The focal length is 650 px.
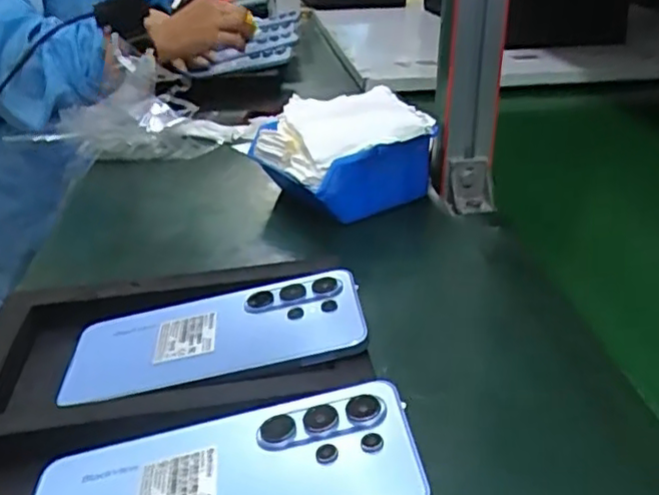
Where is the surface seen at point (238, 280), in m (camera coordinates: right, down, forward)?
(-0.060, 0.022, 0.428)

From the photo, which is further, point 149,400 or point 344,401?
point 149,400

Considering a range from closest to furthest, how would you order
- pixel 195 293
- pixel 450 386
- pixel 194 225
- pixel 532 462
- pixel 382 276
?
pixel 532 462
pixel 450 386
pixel 195 293
pixel 382 276
pixel 194 225

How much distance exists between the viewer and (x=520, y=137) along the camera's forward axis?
1099mm

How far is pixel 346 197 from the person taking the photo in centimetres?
53.8

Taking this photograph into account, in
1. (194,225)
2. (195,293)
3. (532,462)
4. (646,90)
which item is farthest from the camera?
(646,90)

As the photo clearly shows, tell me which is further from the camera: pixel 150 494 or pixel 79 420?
pixel 79 420

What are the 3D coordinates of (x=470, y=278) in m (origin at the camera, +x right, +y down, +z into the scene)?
(0.101, 0.022, 0.463)

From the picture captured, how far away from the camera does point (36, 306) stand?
412 millimetres

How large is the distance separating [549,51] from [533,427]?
0.852 m

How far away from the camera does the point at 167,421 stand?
31.7cm

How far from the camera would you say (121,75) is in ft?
2.417

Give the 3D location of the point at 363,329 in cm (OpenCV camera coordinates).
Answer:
(1.8, 4.4, 34.6)

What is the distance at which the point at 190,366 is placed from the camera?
352mm

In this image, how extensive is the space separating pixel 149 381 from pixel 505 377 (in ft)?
0.654

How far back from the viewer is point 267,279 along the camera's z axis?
41.9cm

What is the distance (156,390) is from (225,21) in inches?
29.72

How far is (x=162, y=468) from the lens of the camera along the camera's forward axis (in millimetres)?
290

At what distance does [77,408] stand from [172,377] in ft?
0.161

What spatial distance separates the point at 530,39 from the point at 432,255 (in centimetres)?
62.6

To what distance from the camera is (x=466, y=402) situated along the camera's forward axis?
35.9 cm

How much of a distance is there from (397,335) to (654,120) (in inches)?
33.24

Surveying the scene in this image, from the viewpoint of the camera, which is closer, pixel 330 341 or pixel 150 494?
pixel 150 494
